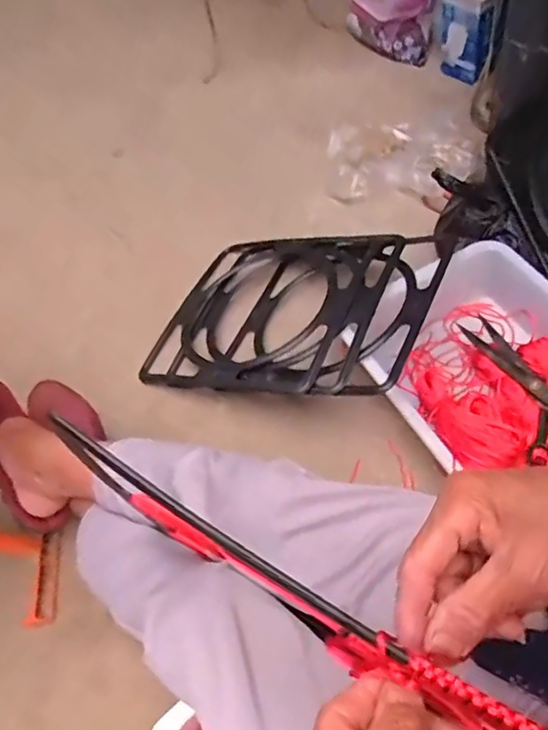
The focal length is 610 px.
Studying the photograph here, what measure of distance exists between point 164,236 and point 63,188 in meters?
0.234

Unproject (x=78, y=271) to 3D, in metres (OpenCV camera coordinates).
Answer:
(-0.348, -0.167, 1.142)

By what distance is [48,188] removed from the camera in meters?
1.360

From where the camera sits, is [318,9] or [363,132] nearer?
[363,132]

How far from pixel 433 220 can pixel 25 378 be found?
0.792m

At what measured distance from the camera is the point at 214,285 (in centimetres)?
110.5

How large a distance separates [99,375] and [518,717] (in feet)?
2.911

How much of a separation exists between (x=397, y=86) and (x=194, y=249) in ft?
2.294

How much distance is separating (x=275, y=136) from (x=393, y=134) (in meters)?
0.247

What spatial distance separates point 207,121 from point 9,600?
3.054 feet

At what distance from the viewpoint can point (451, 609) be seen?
27.1cm

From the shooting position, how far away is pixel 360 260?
0.999 meters

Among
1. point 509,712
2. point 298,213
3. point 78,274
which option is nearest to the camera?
point 509,712

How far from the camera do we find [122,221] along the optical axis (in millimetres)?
1316

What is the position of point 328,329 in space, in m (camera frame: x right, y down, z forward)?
(0.082, -0.051, 0.900)

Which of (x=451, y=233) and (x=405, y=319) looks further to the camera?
(x=451, y=233)

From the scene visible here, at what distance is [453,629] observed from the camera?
10.62 inches

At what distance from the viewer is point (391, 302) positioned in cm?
92.3

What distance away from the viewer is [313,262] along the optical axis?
1.041m

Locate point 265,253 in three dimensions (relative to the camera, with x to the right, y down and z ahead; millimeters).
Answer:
(-13, -195, 1091)

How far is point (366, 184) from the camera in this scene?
1.195 meters

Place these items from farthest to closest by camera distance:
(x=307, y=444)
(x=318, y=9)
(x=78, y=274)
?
(x=318, y=9), (x=78, y=274), (x=307, y=444)

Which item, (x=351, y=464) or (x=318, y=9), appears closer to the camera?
(x=351, y=464)
